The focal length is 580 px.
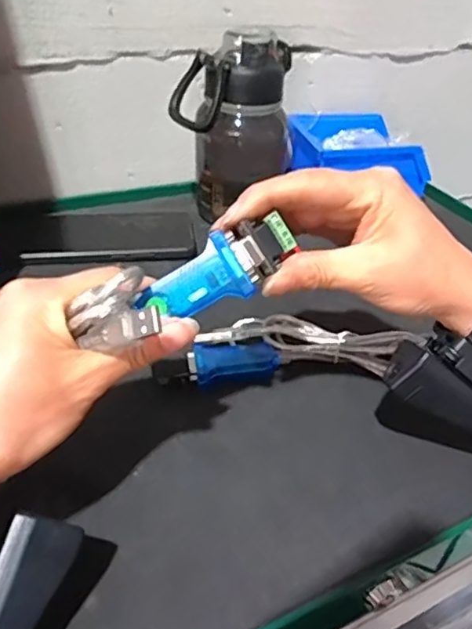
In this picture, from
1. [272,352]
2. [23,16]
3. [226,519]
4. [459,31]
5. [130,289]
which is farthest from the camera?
[459,31]

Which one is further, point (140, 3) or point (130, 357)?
point (140, 3)

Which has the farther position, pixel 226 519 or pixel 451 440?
pixel 451 440

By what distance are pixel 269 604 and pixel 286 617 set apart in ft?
0.037

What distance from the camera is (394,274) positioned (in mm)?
298

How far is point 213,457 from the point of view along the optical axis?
1.136 feet

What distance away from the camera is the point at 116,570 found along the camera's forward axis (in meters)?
0.284

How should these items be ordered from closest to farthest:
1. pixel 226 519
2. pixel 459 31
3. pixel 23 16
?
pixel 226 519 < pixel 23 16 < pixel 459 31

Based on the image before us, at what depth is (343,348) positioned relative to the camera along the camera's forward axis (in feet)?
1.355

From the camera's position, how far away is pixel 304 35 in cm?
63.1

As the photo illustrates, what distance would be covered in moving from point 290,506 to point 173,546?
67 mm

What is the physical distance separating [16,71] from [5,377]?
1.296 feet

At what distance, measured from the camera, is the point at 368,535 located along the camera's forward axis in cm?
30.2

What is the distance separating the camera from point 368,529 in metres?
0.305

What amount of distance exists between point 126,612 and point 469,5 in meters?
0.744

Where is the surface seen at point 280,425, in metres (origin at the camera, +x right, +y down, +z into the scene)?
(0.029, 0.073, 0.367)

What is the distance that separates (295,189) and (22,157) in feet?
1.205

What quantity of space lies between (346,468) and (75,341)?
17.6 centimetres

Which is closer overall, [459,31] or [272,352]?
[272,352]

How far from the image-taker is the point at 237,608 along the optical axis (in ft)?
0.889

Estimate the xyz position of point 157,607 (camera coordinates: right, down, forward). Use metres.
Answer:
(-0.037, 0.140, 0.270)

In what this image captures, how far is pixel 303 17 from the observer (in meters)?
0.621

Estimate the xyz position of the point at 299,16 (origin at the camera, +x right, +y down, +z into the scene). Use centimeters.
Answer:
(6.8, -30.7, 61.8)
